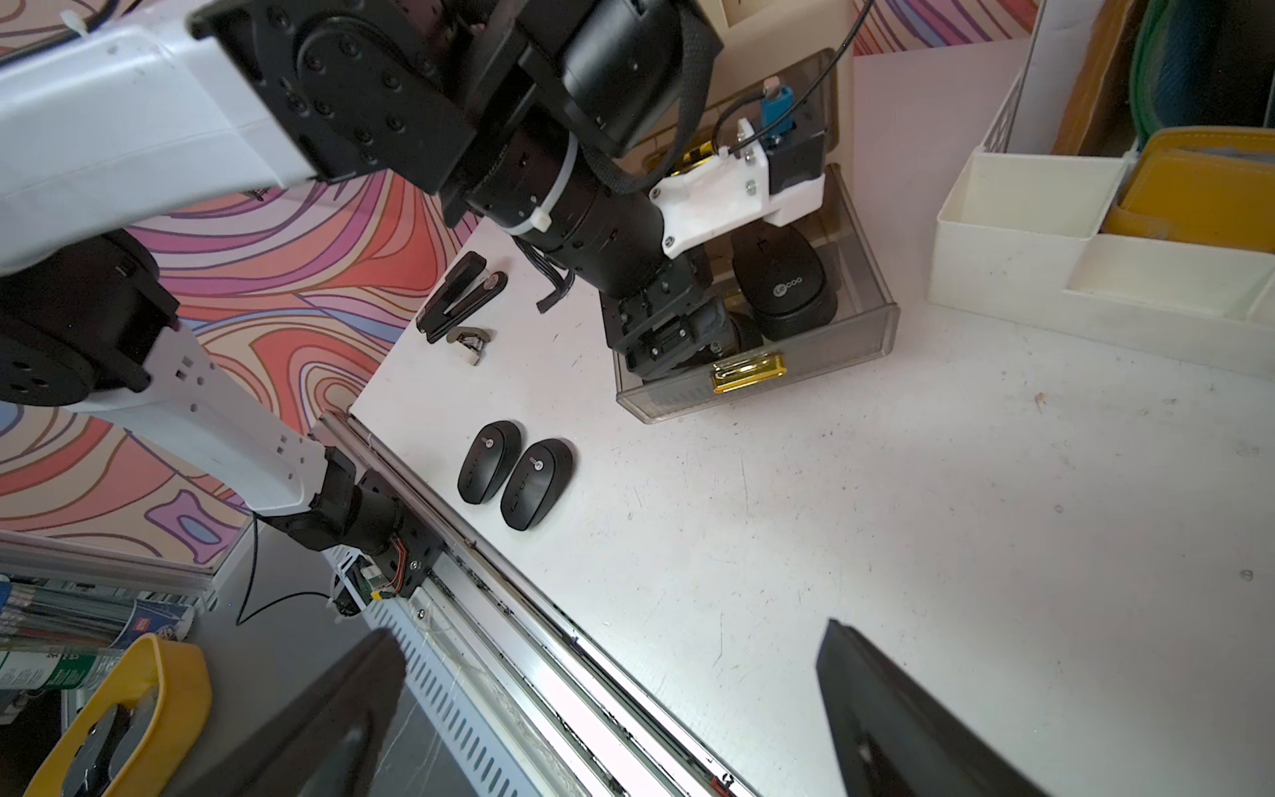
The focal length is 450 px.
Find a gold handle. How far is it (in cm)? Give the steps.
Position in the image: (737, 374)
Endpoints: (712, 380), (785, 365)
Span in the image = √((785 − 712)² + (380 − 365)²) = 75 px
Physical span ≈ 5.9 cm
Distance = focal length × physical span ÷ span in the image = 450 × 5.9 ÷ 75 = 35.4 cm
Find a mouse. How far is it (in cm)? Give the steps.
Position in the image: (542, 471)
Endpoints: (514, 469), (557, 498)
Span in the image = √((557 − 514)² + (498 − 469)²) = 52 px
Physical span ≈ 5.6 cm
Distance = focal length × physical span ÷ span in the image = 450 × 5.6 ÷ 52 = 48.5 cm
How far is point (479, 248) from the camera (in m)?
0.76
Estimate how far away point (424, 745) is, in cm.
41.4
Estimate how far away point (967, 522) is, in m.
0.32
